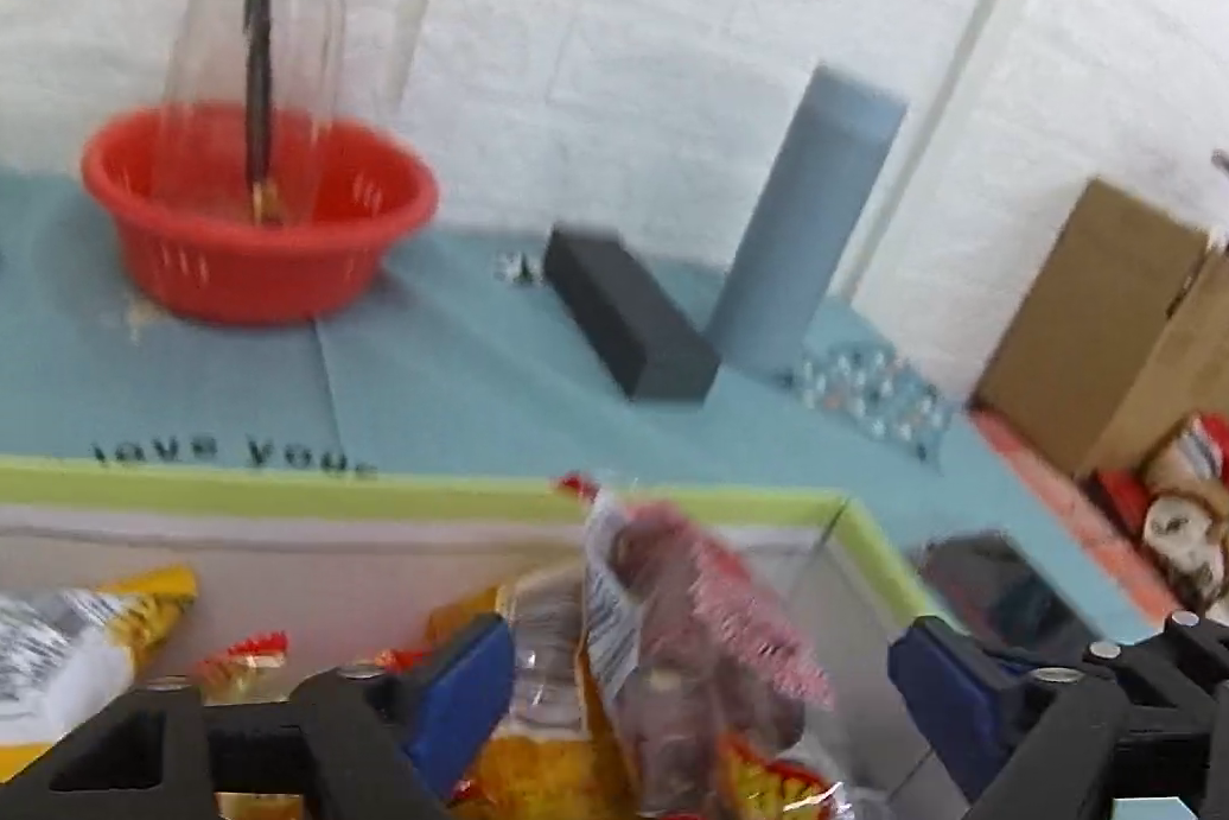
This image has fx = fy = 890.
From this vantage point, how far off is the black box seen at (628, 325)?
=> 46.6 centimetres
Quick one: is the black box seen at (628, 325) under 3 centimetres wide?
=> No
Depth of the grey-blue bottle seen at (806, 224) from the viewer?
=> 50.2 centimetres
